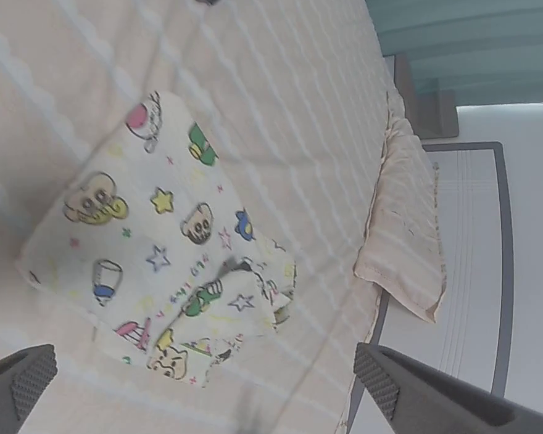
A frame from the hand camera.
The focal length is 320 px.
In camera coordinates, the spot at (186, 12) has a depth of 31.8 centimetres.
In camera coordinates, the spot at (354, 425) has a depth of 93.2 centimetres.
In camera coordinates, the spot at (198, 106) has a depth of 34.4 centimetres.
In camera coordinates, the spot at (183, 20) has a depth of 31.5 centimetres.
